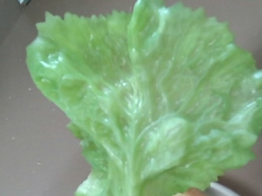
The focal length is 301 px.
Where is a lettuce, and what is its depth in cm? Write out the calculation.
Pixel: (148, 109)
Opposite edges: (68, 12), (211, 182)
Apparent size = √((211 − 68)² + (182 − 12)²) = 222 px
True size ≈ 10.1 cm
Depth = focal length × true size ÷ apparent size = 301 × 10.1 ÷ 222 = 13.7 cm
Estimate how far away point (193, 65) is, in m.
0.131
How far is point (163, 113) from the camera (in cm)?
13.2
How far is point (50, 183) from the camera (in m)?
0.459
